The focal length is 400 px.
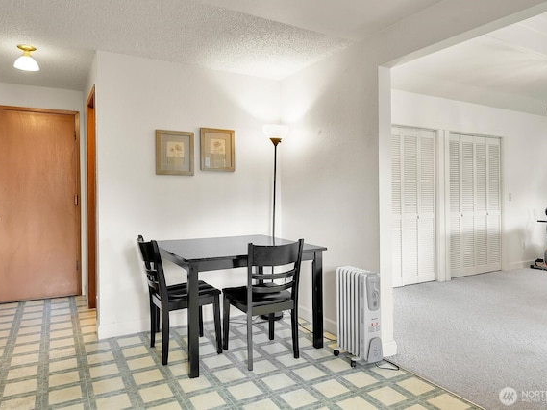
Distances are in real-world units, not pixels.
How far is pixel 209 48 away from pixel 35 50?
142 cm

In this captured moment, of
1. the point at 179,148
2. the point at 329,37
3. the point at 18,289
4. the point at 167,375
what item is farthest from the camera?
the point at 18,289

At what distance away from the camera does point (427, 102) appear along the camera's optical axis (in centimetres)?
502

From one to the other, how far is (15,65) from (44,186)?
1751 mm

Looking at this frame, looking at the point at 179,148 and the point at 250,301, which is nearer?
the point at 250,301

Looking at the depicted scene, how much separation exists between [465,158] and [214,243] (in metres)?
3.91

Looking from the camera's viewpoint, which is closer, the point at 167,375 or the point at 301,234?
the point at 167,375

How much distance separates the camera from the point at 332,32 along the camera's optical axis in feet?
9.47

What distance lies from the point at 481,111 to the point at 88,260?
5.32 meters

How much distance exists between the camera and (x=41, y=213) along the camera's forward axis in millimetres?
4518

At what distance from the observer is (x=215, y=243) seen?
332 centimetres

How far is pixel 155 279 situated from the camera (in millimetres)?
2848

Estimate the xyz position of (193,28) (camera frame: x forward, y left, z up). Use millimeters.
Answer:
(2880, 571, 1267)

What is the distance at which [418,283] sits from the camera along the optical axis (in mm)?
5026

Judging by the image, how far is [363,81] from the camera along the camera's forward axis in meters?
3.01

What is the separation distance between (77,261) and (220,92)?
2604mm

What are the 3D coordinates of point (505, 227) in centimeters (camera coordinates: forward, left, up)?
(587, -343, -33)

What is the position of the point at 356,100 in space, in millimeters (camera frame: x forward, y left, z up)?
(3092, -640, 811)

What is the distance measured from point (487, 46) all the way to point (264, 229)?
2674 millimetres

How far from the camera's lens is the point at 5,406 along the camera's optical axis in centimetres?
221

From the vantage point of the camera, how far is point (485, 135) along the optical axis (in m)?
5.64

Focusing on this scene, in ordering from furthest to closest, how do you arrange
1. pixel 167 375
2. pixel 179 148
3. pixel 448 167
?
1. pixel 448 167
2. pixel 179 148
3. pixel 167 375

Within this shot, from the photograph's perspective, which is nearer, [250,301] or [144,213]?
[250,301]
